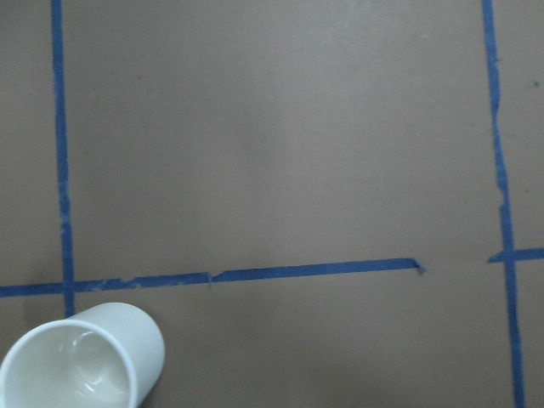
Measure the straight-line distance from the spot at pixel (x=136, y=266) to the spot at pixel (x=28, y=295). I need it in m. I'd say 0.100 meters.
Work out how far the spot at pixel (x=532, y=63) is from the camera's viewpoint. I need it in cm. That's 36.2 centimeters.
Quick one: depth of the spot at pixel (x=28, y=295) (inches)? Around 13.8 inches.
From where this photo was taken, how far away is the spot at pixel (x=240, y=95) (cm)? About 36.0 centimeters.
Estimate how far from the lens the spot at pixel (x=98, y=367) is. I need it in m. About 0.339 meters.
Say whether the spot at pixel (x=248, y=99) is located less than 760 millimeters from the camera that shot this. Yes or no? Yes
